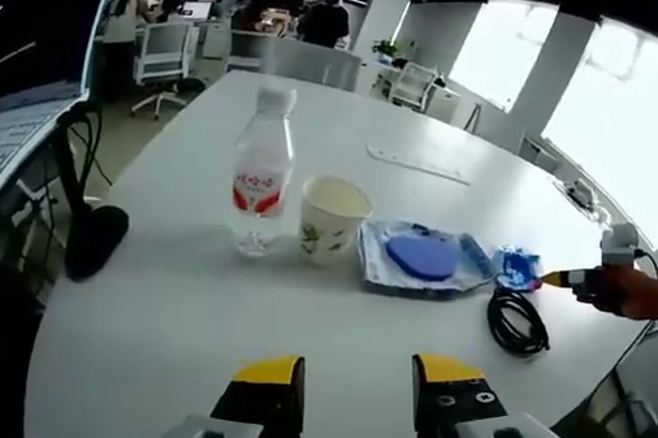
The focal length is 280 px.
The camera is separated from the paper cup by 278 mm.
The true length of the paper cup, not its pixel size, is 90 mm.
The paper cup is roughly 58 mm across.
